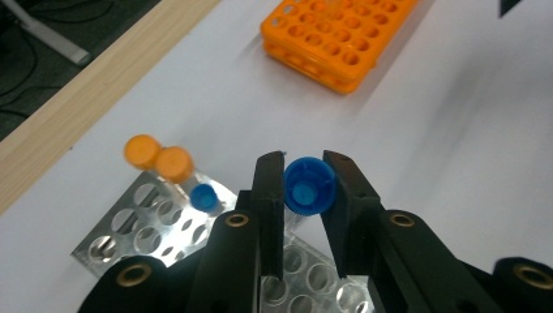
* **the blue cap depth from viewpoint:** 16 centimetres
